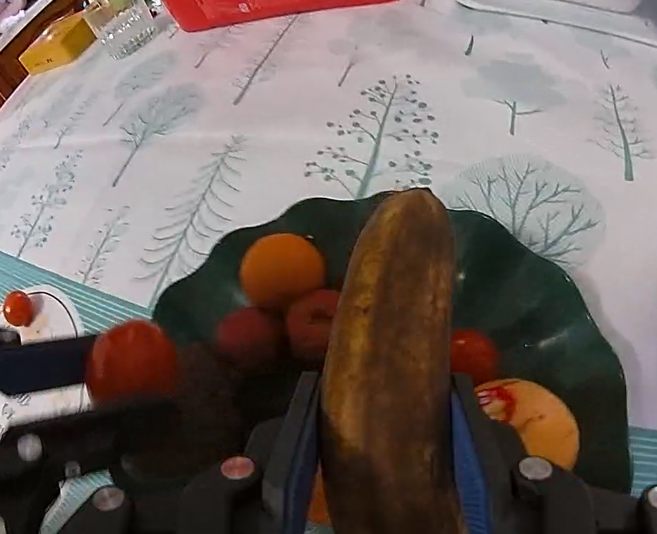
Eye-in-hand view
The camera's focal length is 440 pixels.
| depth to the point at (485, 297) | 0.19 m. |
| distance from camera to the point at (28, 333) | 0.29 m. |
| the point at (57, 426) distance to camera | 0.09 m. |
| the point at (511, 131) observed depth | 0.25 m. |
